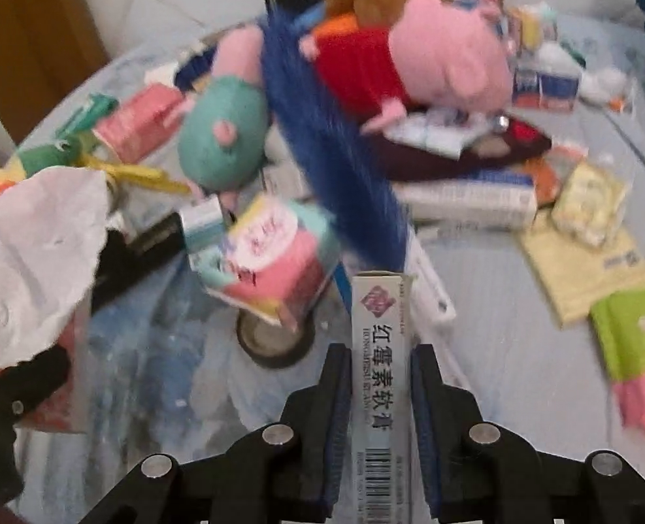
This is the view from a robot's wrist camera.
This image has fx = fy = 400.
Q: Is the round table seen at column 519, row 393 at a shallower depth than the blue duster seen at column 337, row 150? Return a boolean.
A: true
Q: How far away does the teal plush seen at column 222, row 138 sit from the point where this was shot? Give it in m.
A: 0.310m.
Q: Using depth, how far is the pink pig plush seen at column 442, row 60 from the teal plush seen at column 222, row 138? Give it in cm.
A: Close to 18.3cm.
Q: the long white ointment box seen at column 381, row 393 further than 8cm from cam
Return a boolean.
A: true
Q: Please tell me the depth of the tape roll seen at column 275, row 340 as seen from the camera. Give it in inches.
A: 11.5in.
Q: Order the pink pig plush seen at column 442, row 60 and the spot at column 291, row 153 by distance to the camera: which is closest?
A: Going with the pink pig plush seen at column 442, row 60.
